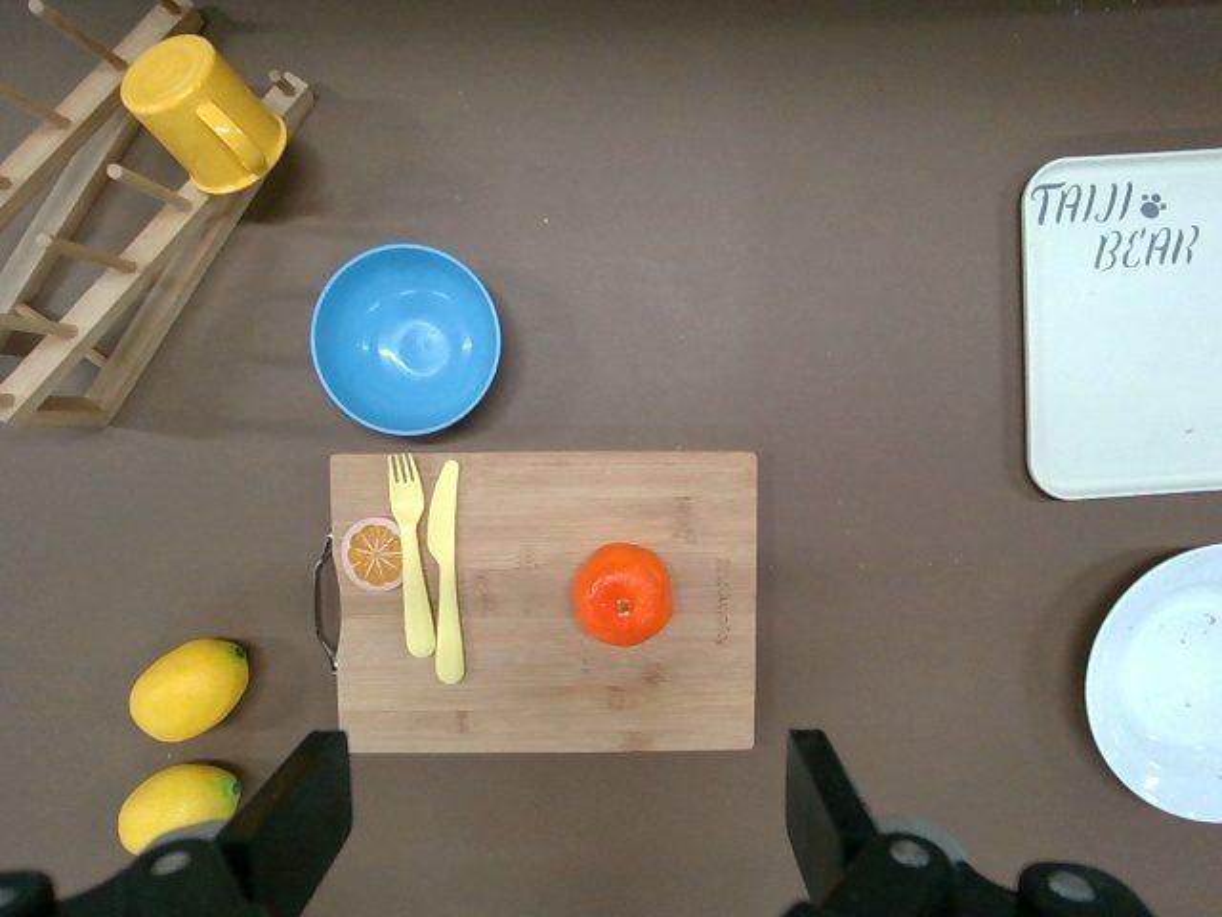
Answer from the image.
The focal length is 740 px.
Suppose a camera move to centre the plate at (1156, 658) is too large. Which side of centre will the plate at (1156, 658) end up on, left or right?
left

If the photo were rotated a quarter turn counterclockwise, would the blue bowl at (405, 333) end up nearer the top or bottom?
bottom

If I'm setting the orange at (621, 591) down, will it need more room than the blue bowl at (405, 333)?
no

